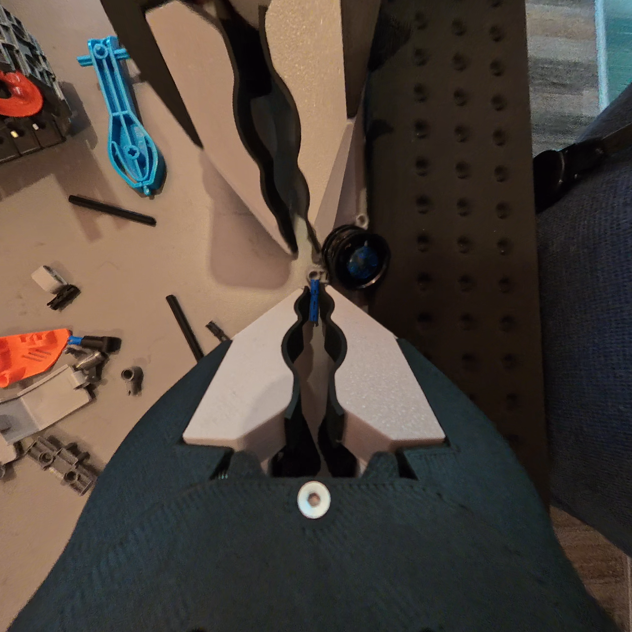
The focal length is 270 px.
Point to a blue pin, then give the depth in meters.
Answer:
(314,306), 0.137 meters

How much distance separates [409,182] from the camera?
5.81 inches

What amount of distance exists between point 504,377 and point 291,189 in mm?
164

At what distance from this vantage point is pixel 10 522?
0.143m

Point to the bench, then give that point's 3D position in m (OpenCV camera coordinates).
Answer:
(137,273), at (-0.105, -0.025, 0.155)

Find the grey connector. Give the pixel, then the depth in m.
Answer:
(316, 274), 0.157 m

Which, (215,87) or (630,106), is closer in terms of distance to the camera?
(215,87)

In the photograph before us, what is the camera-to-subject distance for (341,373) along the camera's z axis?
8.1 cm

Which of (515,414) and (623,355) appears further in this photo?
(515,414)

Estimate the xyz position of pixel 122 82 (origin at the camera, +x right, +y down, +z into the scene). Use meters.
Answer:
(-0.107, -0.129, 0.146)

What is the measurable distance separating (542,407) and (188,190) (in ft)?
0.783

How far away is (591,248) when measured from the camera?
0.127 m

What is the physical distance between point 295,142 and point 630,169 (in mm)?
167

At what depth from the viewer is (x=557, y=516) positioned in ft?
3.983

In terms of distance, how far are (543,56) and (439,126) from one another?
6.885ft

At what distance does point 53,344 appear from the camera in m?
0.147

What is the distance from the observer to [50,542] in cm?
14.4

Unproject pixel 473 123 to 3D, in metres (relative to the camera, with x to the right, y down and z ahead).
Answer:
(0.091, -0.111, 0.153)

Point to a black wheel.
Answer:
[355,260]

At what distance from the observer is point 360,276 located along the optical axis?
136 millimetres

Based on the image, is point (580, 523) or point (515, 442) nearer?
point (515, 442)
